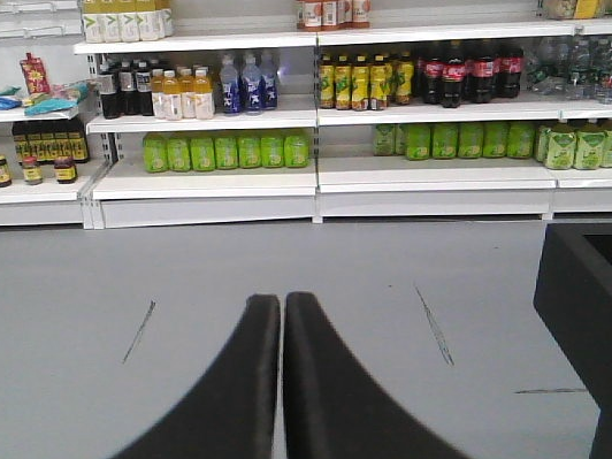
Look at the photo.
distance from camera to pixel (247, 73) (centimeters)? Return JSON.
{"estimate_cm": 214.6}
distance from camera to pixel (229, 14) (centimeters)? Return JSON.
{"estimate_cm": 229.4}
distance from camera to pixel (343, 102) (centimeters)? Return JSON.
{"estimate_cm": 222.4}
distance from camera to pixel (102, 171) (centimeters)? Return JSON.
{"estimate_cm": 240.3}
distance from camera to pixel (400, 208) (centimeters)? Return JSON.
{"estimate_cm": 228.0}
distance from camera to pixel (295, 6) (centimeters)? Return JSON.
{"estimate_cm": 228.4}
